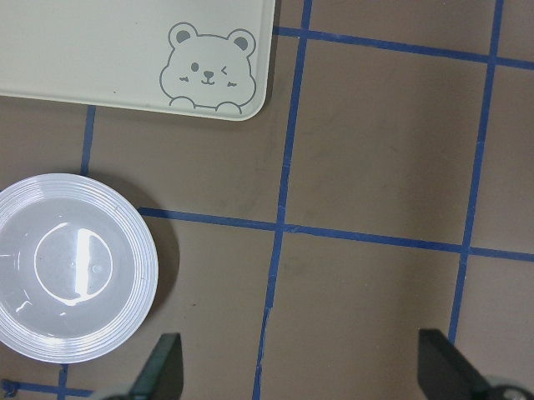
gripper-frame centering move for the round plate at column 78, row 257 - Left by 24.6 centimeters and down by 4.8 centimeters.
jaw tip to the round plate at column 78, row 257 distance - 40.0 centimeters.
